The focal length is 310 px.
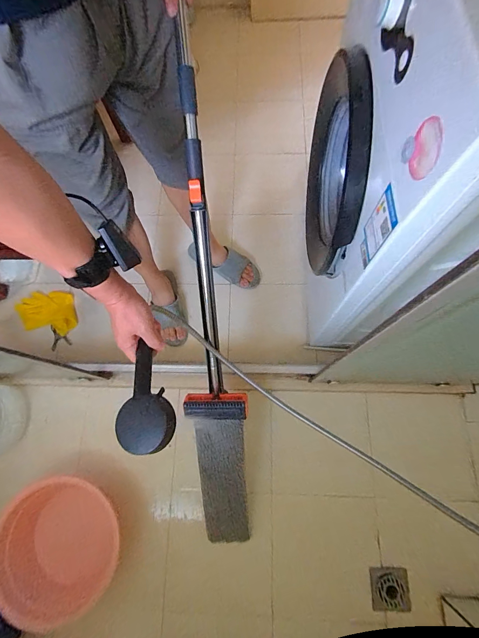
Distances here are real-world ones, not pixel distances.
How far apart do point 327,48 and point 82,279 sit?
5.627 feet

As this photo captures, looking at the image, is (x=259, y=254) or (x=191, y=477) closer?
(x=191, y=477)

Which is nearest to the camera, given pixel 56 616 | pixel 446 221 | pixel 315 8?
pixel 446 221

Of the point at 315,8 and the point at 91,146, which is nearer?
the point at 91,146

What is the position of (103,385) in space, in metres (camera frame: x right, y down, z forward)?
(-0.436, 0.212, 0.998)

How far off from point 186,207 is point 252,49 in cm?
122.0

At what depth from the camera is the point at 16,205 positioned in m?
0.332

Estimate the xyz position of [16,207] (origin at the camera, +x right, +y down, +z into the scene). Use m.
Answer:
(-0.239, -0.119, 0.333)

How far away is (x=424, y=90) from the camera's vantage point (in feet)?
1.142

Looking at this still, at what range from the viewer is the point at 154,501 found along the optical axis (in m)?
0.939

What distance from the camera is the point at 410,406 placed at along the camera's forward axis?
106.0 cm

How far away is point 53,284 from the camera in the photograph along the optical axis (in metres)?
1.158

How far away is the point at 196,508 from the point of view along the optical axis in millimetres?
913

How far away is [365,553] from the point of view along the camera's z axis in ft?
2.865

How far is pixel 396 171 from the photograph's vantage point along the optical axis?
40.7 cm

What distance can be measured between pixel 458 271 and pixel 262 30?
6.417 ft

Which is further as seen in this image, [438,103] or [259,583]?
[259,583]

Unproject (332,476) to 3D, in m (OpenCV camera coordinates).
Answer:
(0.279, 0.476, 0.937)

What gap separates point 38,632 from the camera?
78.7cm

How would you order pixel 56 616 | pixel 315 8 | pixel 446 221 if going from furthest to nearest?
1. pixel 315 8
2. pixel 56 616
3. pixel 446 221

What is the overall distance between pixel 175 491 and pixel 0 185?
905mm

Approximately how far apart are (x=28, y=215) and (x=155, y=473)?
0.850m

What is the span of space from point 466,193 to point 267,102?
142.9 centimetres
